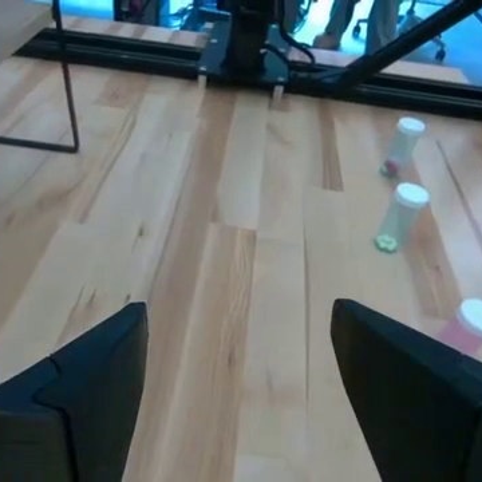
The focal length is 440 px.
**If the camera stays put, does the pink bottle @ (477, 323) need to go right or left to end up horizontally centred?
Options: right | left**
left

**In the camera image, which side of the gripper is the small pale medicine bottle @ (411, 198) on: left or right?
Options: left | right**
right

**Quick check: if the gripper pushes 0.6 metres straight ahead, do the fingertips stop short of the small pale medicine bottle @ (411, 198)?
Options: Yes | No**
No

